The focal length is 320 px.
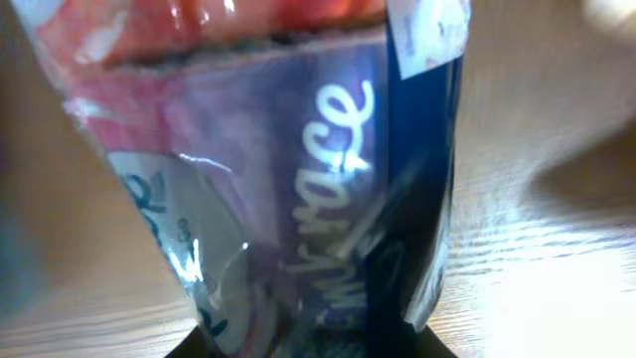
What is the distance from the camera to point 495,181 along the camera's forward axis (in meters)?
0.16

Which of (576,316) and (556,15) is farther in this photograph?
(576,316)

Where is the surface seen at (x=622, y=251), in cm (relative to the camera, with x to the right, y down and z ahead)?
(14.9, 3.5, 15.5)

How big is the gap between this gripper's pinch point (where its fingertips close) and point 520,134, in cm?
12.5

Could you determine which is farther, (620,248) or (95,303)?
(95,303)

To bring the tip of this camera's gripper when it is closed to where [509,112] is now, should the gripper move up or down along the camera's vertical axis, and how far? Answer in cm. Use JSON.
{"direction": "up", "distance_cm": 6.6}

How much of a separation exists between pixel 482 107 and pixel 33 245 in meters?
0.32

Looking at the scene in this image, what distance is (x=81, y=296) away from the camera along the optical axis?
0.25 metres

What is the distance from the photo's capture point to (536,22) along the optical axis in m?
0.14

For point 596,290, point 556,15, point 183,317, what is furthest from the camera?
point 183,317

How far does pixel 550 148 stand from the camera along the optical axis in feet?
0.49

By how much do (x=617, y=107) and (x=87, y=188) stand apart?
300mm

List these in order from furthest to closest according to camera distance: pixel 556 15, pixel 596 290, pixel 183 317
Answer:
pixel 183 317
pixel 596 290
pixel 556 15

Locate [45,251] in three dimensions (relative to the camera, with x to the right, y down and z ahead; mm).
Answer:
(-206, 55, 244)

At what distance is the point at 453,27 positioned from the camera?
144 millimetres

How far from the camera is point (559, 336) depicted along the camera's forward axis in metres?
0.17

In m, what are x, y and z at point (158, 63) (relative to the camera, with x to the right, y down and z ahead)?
(-0.086, -0.063, 0.176)

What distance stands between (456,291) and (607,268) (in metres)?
0.07

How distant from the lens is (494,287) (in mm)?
173

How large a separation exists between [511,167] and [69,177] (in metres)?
0.27

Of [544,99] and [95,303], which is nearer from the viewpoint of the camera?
[544,99]

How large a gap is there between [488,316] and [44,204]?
0.30m

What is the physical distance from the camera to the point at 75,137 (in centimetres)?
21.0

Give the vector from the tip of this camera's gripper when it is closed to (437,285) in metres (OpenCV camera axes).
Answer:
(0.069, 0.025, 0.085)

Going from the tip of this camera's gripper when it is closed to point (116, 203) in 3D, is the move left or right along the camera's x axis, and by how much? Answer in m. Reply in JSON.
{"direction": "left", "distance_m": 0.134}

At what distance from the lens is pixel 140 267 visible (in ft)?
0.74

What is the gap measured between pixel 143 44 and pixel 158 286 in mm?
160
